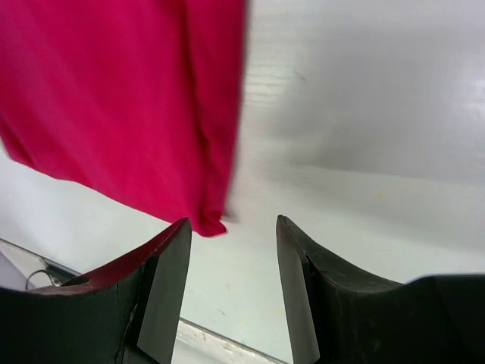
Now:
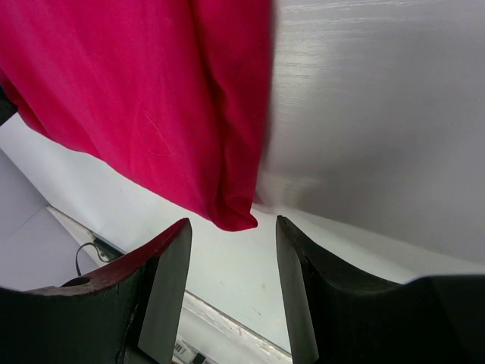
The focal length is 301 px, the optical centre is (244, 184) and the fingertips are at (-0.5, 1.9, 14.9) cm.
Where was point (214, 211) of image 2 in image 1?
[195, 222]
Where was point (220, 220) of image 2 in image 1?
[200, 227]
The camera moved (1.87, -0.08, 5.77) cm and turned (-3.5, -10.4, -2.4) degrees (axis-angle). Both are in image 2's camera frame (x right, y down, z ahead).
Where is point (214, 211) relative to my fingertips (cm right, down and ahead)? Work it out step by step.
Match in image 1: (195, 222)
Lens distortion: small
Corrected for the turn = (195, 222) rotated by (3.5, 10.4, 2.4) degrees = (249, 202)
Parallax in x = 249 - 214 = 35 px
Pixels from centre = 249 - 244 = 5 px
Depth = (focal length * move right - pixels from centre * move ahead) / parallax = (301 * 1.87 - 5 * 5.77) / 35 = (562.87 - 28.85) / 35 = 534.02 / 35 = 15.3 cm
Right of the camera = (x - centre x) * depth / focal length = (214 - 244) * 15.3 / 301 = -1.5 cm
Down from the camera = (y - centre y) * depth / focal length = (211 - 184) * 15.3 / 301 = 1.4 cm
From the fingertips = (right, down, depth) - fingertips = (-1.5, 1.4, 15.3) - (-0.5, 1.9, 14.9) = (-1.0, -0.5, 0.4) cm
Between the fingers? maybe
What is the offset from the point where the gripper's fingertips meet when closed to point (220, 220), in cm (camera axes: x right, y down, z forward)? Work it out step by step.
Match in image 1: (200, 227)
Lens distortion: small
Corrected for the turn = (200, 227) rotated by (3.5, 10.4, 2.4) degrees = (254, 207)
Parallax in x = 254 - 220 = 34 px
Pixels from centre = 254 - 244 = 10 px
Depth = (focal length * move right - pixels from centre * move ahead) / parallax = (301 * 1.87 - 10 * 5.77) / 34 = (562.87 - 57.7) / 34 = 505.17 / 34 = 14.9 cm
Right of the camera = (x - centre x) * depth / focal length = (220 - 244) * 14.9 / 301 = -1.2 cm
Down from the camera = (y - centre y) * depth / focal length = (220 - 184) * 14.9 / 301 = 1.8 cm
From the fingertips = (right, down, depth) - fingertips = (-1.2, 1.8, 14.9) - (-0.5, 1.9, 14.9) = (-0.7, -0.1, 0.0) cm
Between the fingers? yes
